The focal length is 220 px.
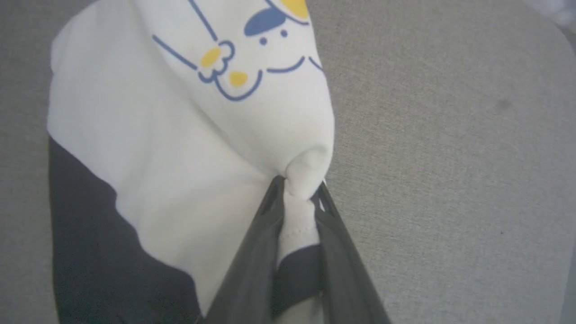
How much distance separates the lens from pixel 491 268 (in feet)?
0.59

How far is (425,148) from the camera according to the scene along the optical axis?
173 millimetres

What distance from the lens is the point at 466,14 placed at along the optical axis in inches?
7.74

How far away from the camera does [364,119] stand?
0.17m

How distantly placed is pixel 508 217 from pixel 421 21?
185 millimetres

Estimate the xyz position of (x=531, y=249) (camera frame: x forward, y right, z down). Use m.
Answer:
(0.186, 0.219, 0.080)

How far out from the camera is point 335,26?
172 mm

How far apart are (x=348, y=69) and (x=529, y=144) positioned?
0.604ft

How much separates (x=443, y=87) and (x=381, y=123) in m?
0.07

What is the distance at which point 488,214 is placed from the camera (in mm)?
180

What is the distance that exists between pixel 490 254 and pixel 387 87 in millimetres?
164

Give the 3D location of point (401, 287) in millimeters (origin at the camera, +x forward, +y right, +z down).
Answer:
(168, 88, 98)

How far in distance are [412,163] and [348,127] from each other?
0.06 metres

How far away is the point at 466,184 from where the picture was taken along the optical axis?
0.18 m

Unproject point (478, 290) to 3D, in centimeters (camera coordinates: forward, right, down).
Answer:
(17.7, 15.9, 10.8)

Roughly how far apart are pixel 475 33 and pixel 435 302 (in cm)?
23.9

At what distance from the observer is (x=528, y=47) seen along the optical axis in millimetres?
206

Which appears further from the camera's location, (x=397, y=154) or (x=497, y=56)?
(x=497, y=56)

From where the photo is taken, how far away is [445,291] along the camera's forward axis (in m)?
0.17
